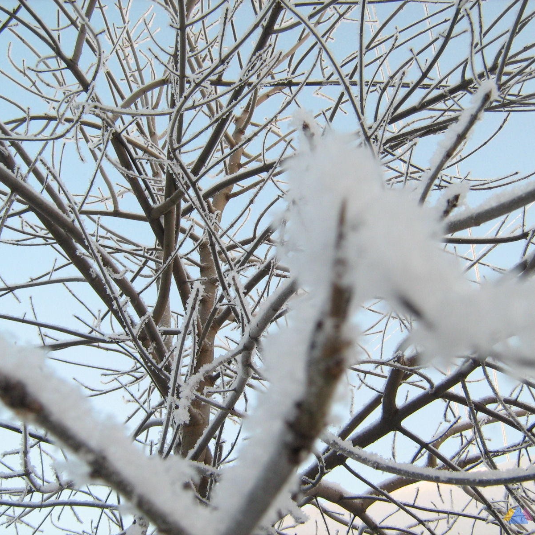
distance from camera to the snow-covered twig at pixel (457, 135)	25.4 centimeters
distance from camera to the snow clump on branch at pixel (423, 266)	12.0 centimeters
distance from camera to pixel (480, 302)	12.1 centimeters
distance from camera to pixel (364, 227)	12.0 centimeters
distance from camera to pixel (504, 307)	12.2 centimeters
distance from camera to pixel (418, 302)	12.2 centimeters
